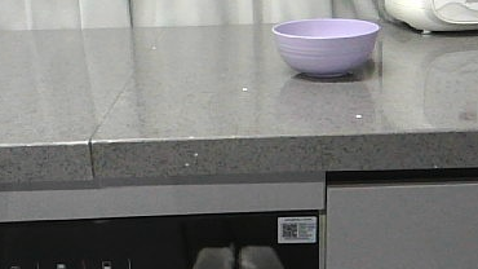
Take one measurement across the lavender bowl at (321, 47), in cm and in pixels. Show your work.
True span ≈ 11.6 cm
Opposite edges: (278, 47), (374, 47)
Span in pixels = 374 - 278 = 96 px
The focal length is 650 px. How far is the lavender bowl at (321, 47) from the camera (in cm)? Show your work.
Depth = focal length · true span / span in pixels = 650 · 11.6 / 96 = 78.5 cm
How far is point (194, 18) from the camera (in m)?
1.230
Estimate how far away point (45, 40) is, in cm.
111.6
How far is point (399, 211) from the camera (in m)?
0.658
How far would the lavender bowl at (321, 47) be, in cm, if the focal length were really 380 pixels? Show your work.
Depth = focal length · true span / span in pixels = 380 · 11.6 / 96 = 45.9 cm
